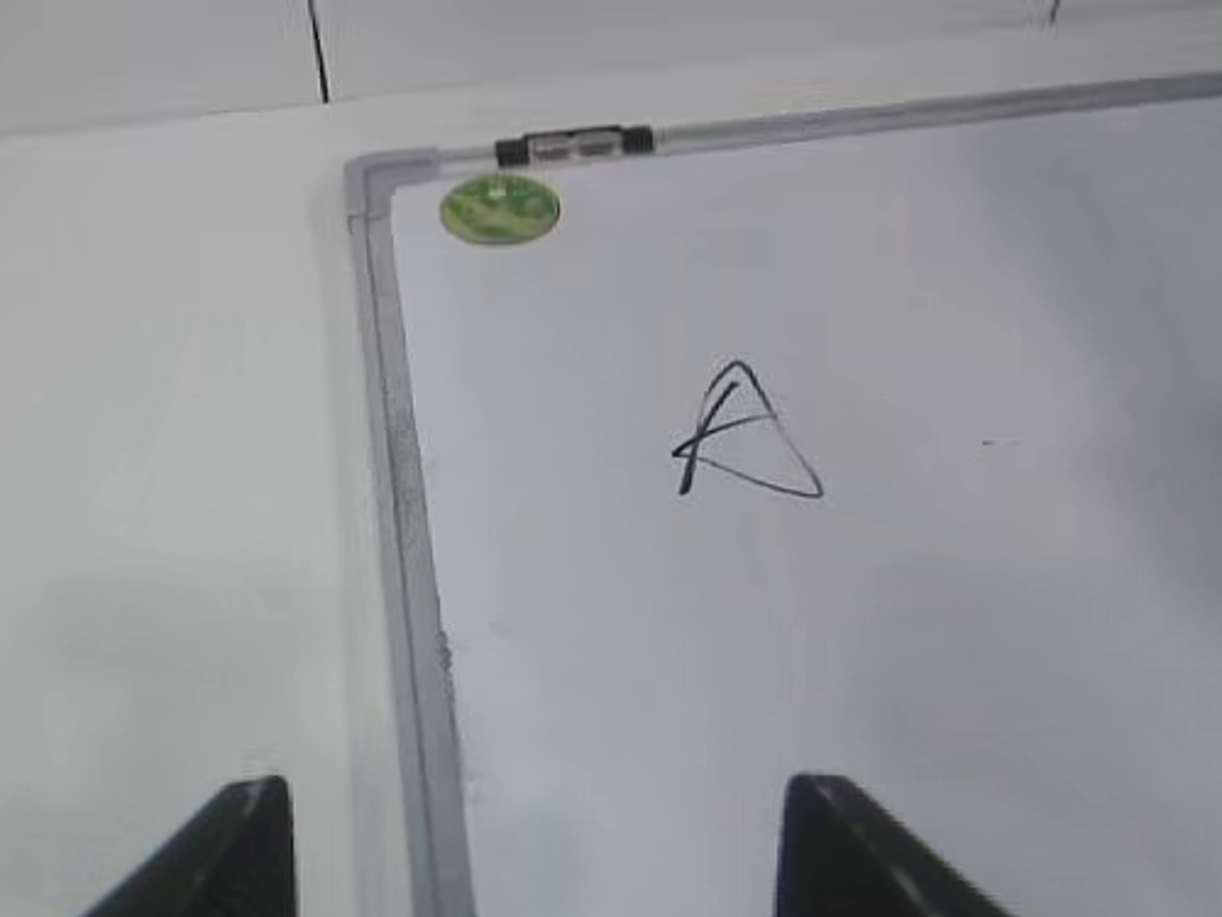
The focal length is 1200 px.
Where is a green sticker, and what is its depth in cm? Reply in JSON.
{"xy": [499, 211], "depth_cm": 44.1}
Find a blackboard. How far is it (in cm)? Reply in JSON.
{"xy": [404, 490], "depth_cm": 36.9}
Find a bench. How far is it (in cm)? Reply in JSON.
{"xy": [23, 438], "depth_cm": 38.9}
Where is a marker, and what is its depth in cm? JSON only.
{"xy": [575, 150], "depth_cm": 46.0}
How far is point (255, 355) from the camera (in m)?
0.407
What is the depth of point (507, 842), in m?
0.301
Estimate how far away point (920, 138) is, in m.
0.455
